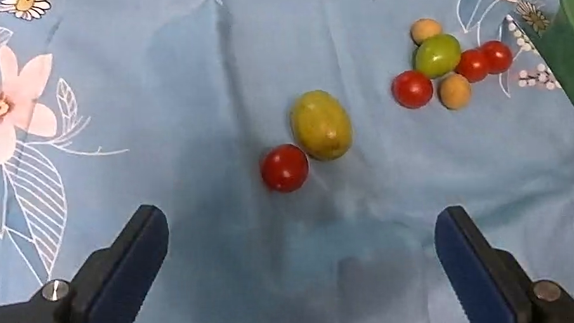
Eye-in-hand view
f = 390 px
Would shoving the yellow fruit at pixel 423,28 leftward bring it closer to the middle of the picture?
yes
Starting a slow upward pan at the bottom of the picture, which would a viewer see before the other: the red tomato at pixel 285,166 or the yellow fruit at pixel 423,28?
the red tomato
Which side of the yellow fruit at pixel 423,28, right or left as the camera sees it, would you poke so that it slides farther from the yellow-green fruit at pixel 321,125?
left
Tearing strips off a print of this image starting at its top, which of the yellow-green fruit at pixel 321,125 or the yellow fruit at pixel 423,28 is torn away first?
the yellow fruit
